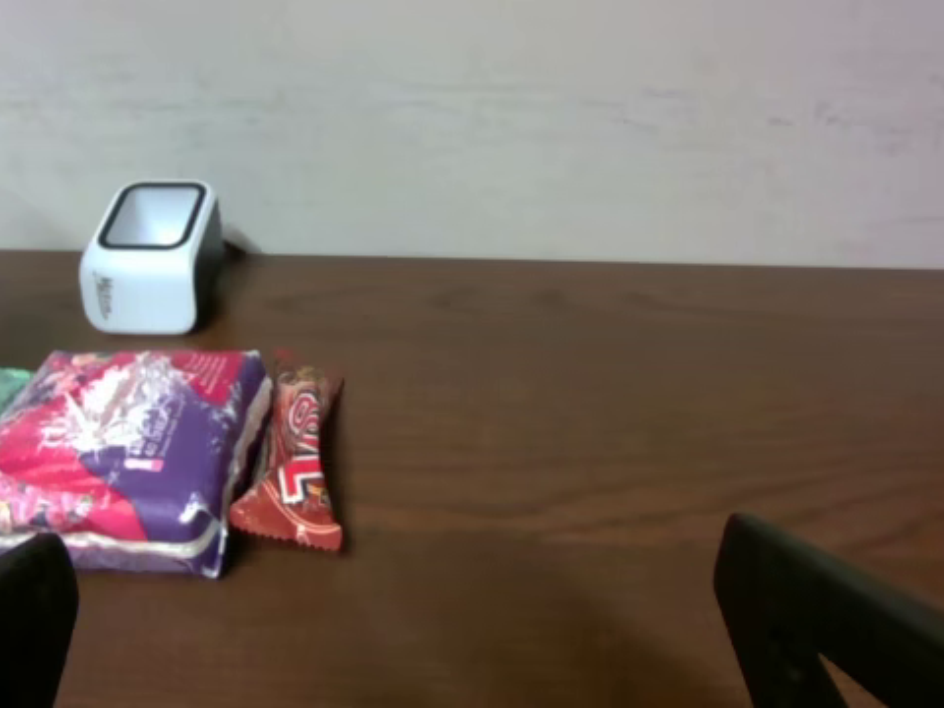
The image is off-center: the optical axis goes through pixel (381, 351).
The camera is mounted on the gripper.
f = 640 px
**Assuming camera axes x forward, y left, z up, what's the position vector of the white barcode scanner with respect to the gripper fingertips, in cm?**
[36.7, 16.5, 10.6]

